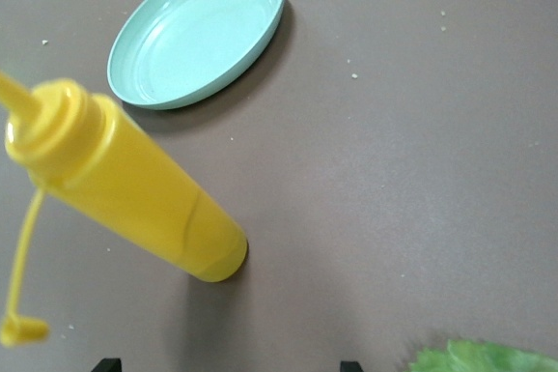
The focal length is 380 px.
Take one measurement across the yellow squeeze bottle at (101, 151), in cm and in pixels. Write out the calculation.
True span ≈ 4.3 cm
Edges: (57, 197), (132, 121)
Apparent span = √((132 - 57)² + (197 - 121)²) = 107 px
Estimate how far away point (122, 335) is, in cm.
27.4
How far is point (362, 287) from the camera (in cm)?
21.8
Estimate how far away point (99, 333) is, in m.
0.28
